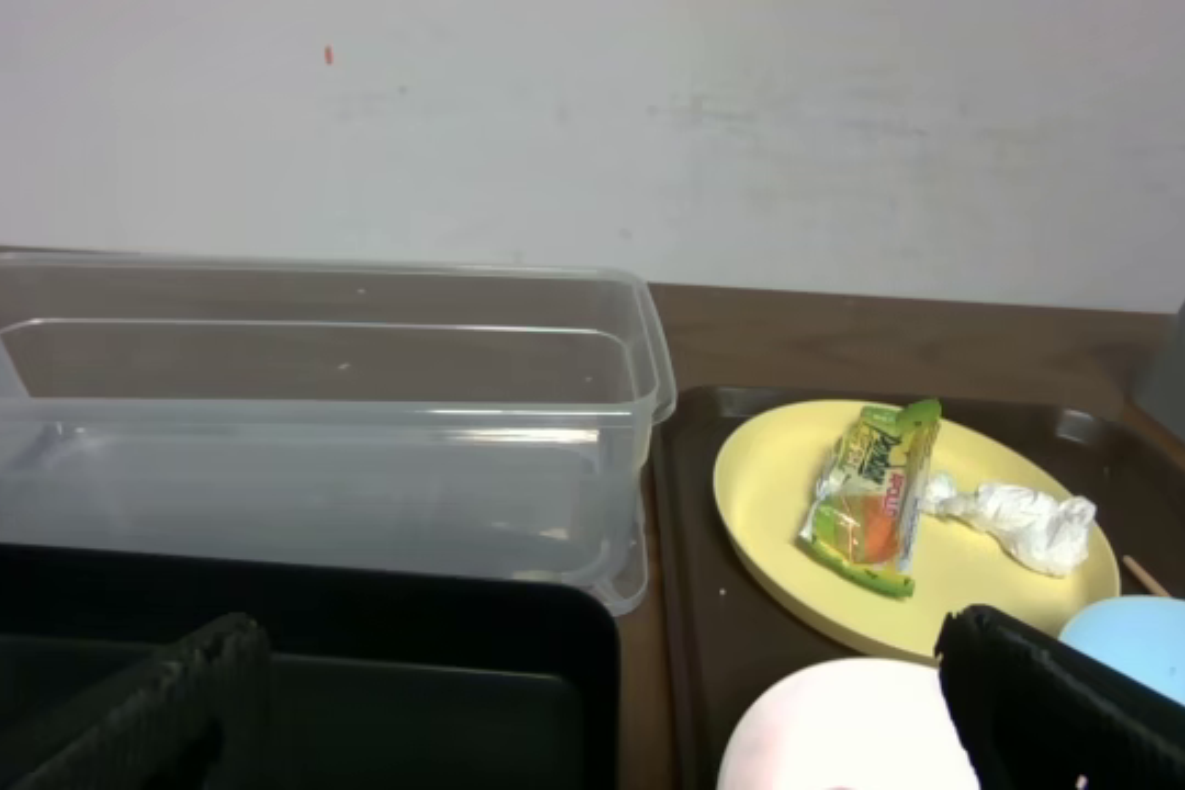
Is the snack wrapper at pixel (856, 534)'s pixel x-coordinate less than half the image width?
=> no
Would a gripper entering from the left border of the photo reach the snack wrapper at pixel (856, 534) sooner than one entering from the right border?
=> no
